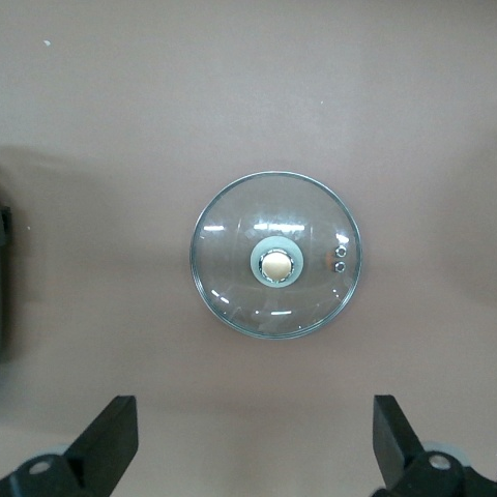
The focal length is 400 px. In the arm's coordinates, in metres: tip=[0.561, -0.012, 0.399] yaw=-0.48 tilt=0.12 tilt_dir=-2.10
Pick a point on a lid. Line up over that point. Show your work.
Lid: pixel (276, 243)
Going straight down, the gripper lands at: (275, 241)
Gap right in the image ≈ 0.002 m
Gap up in the image ≈ -0.004 m
Image right, in the arm's axes = (cos(yaw), sin(yaw)) = (cos(-0.48), sin(-0.48)) = (0.887, -0.462)
Image up, in the arm's axes = (-sin(yaw), cos(yaw)) = (0.462, 0.887)
Move = gap right · image right + gap up · image up = 0.002 · (0.887, -0.462) + (-0.004) · (0.462, 0.887) = (0.000, -0.004) m
Target = tip + move = (0.561, -0.012) + (0.000, -0.004) = (0.561, -0.016) m
Length of the move = √(0.000² + (-0.004)²) = 0.004 m
Lined up before the move (within 0.02 m)? 0.004 < 0.02, so yes
